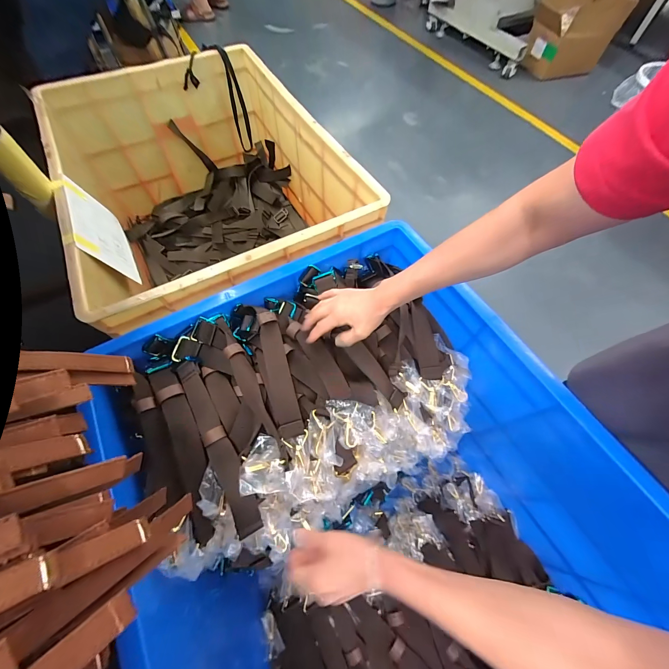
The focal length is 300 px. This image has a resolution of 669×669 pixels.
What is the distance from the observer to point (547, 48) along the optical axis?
68.04 inches

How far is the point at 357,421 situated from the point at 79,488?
30.7 cm

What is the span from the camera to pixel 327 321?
17.25 inches

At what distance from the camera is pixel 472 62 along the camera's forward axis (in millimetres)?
1858

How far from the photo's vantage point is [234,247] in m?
1.031

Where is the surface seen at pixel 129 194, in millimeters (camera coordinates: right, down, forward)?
(-771, -525, 1108)

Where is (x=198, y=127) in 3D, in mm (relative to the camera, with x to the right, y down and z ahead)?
(-482, -735, 1049)

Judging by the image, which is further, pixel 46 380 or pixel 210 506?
pixel 210 506

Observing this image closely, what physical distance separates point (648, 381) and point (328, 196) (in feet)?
2.475

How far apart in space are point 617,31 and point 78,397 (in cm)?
294.5

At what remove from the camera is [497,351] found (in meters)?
0.510

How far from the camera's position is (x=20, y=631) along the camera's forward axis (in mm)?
139

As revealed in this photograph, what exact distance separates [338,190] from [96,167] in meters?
0.869

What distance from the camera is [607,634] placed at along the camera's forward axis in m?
0.211

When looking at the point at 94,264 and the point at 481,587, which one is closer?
the point at 481,587

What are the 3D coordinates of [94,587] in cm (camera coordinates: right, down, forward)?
(-13.9, 14.6, 17.0)

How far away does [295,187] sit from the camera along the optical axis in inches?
40.96

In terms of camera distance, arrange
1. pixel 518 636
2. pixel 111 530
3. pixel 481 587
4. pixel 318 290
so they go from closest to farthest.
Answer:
pixel 111 530, pixel 518 636, pixel 481 587, pixel 318 290

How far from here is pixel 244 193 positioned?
1.137m

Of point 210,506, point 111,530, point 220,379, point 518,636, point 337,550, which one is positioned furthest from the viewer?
point 220,379

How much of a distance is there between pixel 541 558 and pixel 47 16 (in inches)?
83.09

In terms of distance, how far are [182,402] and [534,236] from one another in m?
0.507
